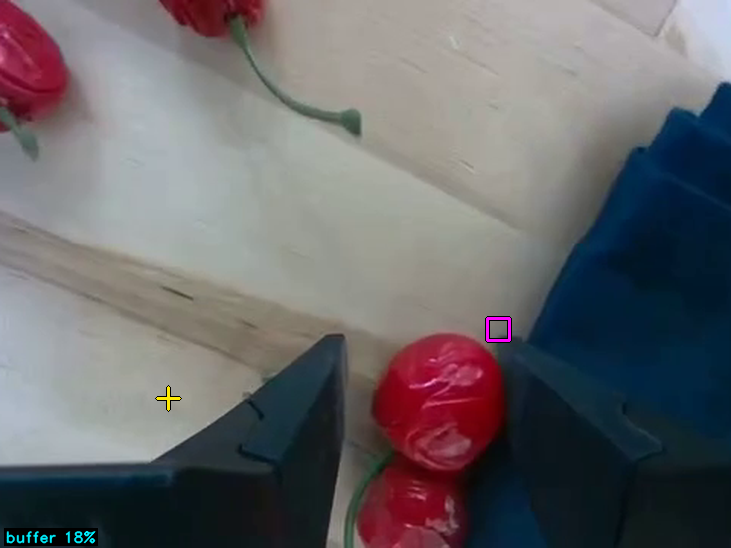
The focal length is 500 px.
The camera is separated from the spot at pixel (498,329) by 10.6 centimetres.
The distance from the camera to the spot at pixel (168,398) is 11.3 centimetres.
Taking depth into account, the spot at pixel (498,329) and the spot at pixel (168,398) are 7.5 centimetres apart.
